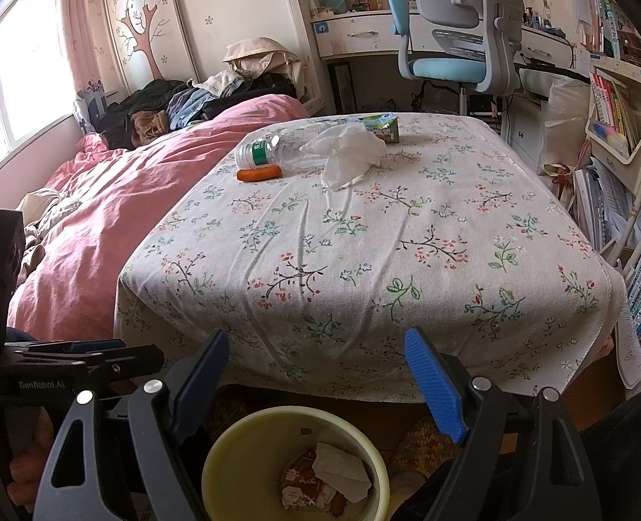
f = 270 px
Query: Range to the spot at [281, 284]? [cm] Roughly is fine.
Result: Maybe 20 centimetres.
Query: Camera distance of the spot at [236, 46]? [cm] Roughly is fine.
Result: It's 83 centimetres away.
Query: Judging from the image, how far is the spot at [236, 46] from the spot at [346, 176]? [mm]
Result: About 1070 millimetres.
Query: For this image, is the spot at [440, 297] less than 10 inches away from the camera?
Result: yep
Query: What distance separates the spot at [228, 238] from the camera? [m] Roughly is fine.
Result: Roughly 0.26 metres from the viewpoint.
